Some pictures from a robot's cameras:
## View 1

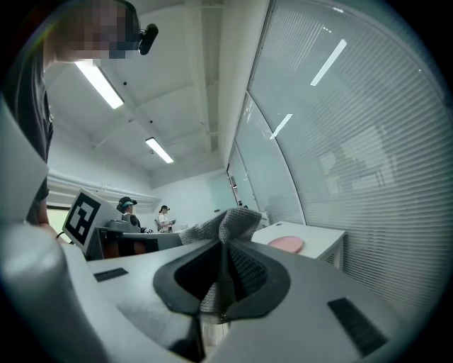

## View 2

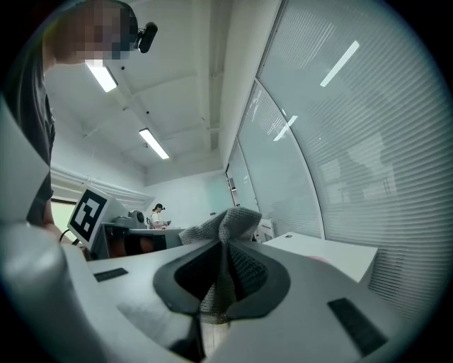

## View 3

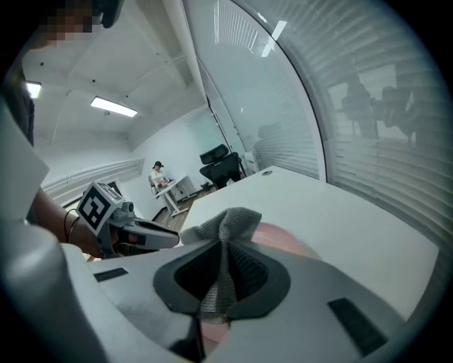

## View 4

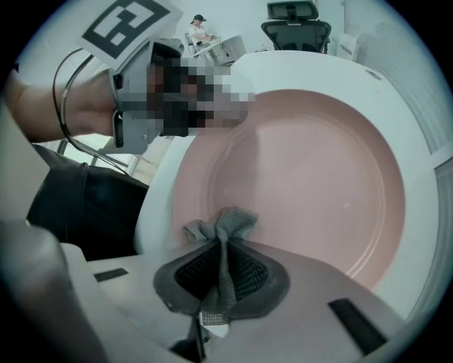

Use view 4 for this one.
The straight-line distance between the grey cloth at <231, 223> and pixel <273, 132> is 0.13 meters.
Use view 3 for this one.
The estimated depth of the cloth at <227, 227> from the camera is 0.11 meters.
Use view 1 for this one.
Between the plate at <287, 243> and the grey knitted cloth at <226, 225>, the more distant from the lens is the plate.
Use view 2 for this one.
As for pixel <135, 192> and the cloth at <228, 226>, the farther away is pixel <135, 192>.
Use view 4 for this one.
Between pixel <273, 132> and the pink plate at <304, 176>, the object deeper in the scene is pixel <273, 132>.
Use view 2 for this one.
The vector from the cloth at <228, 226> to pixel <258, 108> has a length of 1.35 meters.
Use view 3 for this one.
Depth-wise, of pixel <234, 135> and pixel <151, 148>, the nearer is pixel <234, 135>.
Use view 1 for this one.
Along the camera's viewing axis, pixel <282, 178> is 1.01 meters out.
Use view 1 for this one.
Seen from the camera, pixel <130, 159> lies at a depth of 2.73 meters.
